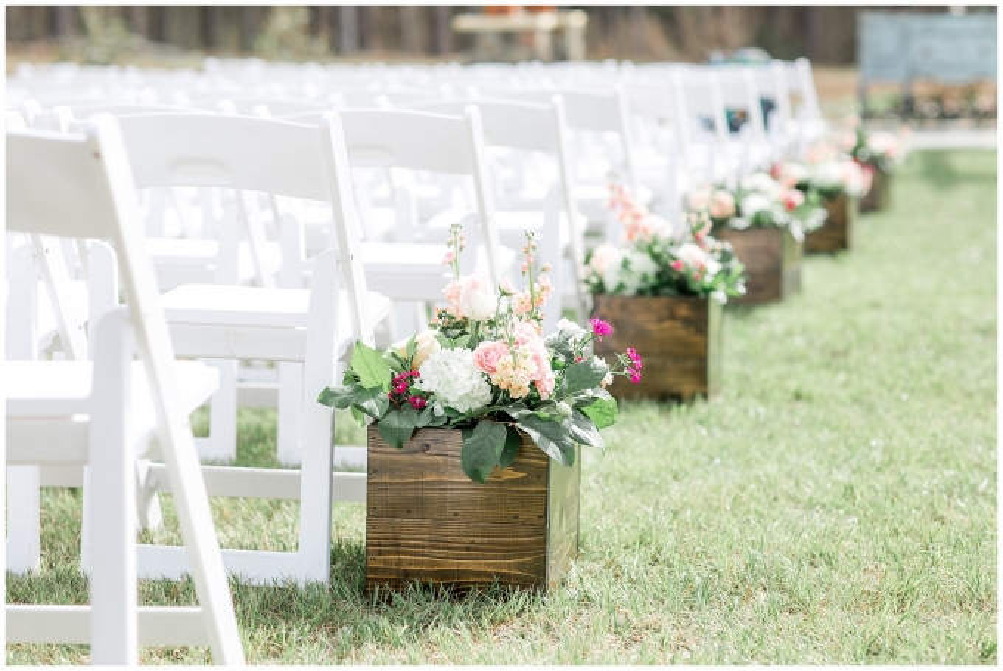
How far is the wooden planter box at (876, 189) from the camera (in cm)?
929.7
